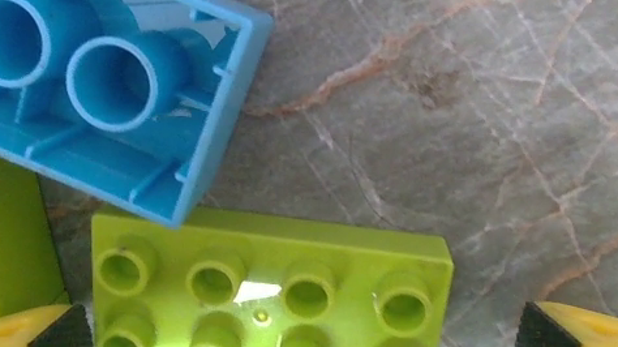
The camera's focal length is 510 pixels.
Because of the overturned long brick located at <50, 75>, which side of the frame is the risky lane, left or right? left
From the camera's view, does putting your hand on the right side of the flat yellow-green plastic brick located at <269, 328> and pushing move the flat yellow-green plastic brick located at <269, 328> toward the overturned long brick located at <50, 75>? yes
